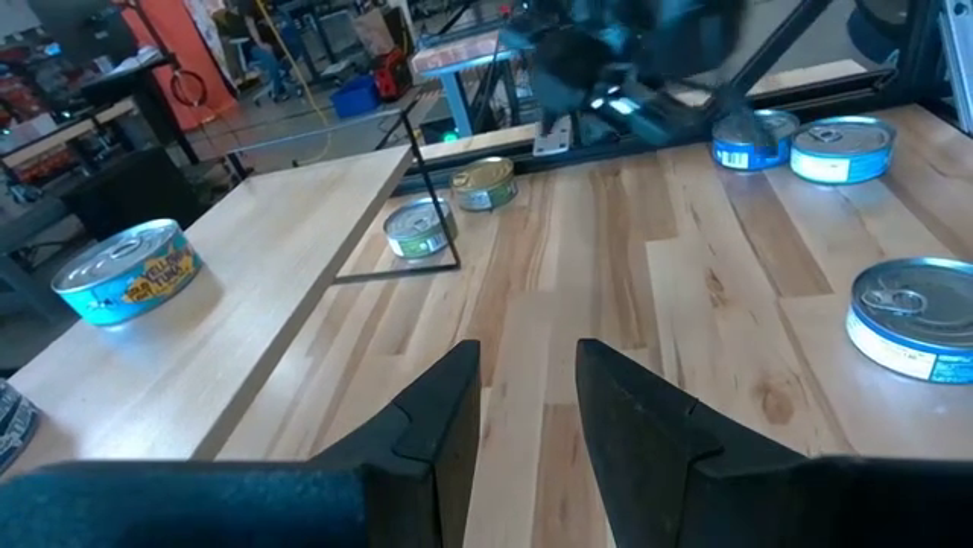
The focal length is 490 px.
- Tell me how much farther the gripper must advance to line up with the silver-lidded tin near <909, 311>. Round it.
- 19 cm
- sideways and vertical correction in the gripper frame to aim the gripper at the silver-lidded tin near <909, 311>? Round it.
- right 25 cm, then down 7 cm
